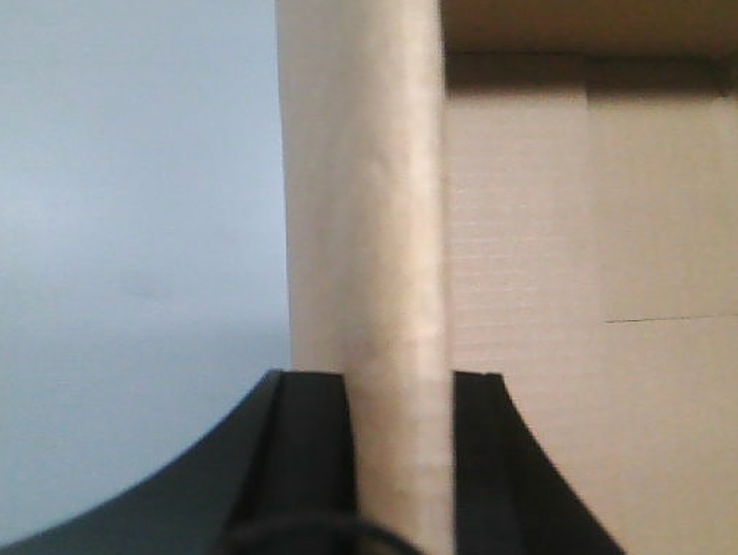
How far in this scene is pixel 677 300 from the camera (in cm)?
34.7

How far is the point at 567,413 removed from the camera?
32.4 cm

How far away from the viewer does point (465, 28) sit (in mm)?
311

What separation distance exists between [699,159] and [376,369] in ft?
1.03

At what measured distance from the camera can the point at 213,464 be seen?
0.08m

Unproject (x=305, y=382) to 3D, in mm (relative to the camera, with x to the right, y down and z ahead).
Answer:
(-9, 15, 106)

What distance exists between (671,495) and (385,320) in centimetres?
28.9

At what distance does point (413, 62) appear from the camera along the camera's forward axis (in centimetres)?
9.4

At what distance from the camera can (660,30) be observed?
12.76 inches

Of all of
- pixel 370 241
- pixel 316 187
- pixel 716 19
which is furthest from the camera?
pixel 716 19

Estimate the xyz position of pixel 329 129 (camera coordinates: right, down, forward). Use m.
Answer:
(-0.007, -0.025, 0.119)

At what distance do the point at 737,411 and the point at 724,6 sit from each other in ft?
0.60

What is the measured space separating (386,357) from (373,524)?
0.066ft

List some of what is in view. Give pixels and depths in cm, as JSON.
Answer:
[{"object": "box", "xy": [358, 159], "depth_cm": 10.1}]

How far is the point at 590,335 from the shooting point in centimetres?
33.3

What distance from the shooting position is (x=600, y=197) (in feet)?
1.13

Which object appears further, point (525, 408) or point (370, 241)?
point (525, 408)

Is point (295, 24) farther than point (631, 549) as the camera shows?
No
